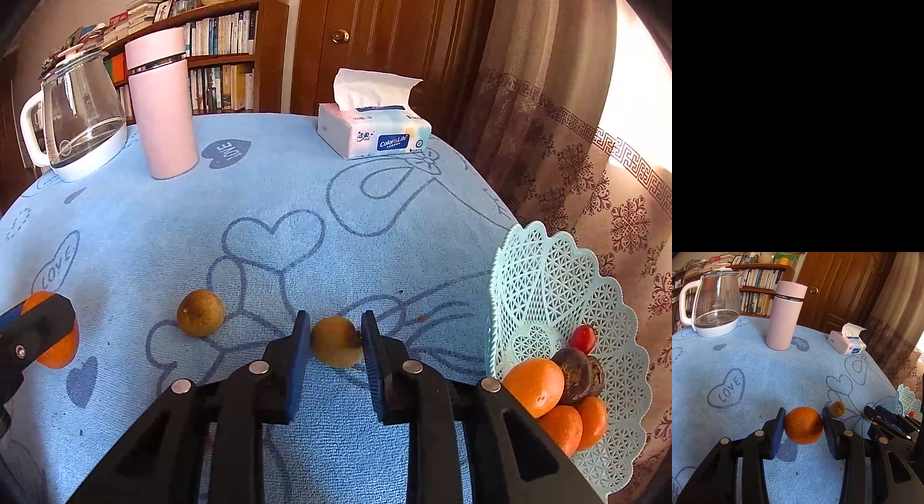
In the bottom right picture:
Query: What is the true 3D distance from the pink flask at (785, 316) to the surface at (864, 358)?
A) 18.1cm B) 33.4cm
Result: B)
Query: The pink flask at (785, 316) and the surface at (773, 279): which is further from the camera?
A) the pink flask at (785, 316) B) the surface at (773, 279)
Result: B)
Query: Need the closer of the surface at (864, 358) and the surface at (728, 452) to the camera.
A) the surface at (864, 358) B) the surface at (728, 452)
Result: B)
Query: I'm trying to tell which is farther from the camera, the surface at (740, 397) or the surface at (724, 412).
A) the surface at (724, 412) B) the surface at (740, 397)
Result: B)
